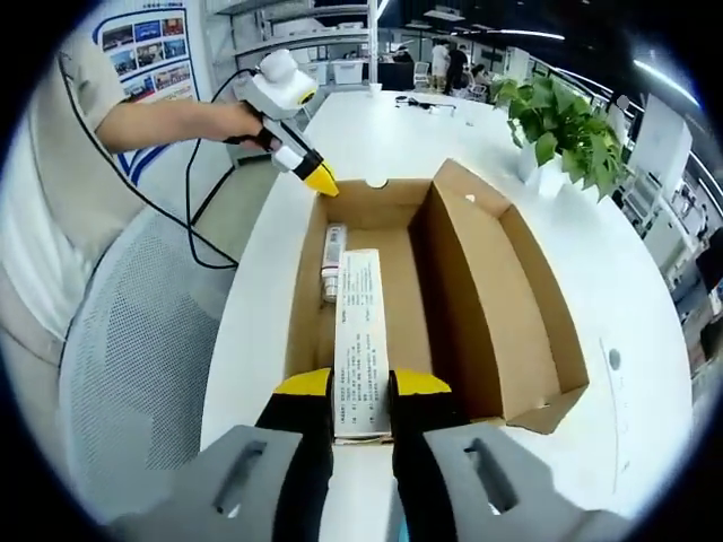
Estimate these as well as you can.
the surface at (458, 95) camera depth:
3992mm.
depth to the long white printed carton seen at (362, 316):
136mm.
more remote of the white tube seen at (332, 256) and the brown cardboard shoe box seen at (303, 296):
The white tube.
